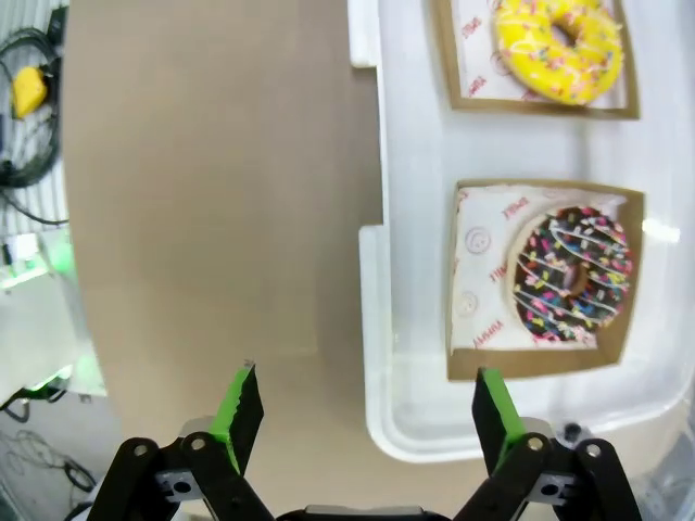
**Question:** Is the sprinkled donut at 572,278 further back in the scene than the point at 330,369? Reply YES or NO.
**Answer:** NO

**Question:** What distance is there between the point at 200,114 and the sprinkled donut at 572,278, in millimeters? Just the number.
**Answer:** 272

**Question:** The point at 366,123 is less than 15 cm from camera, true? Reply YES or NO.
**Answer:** NO

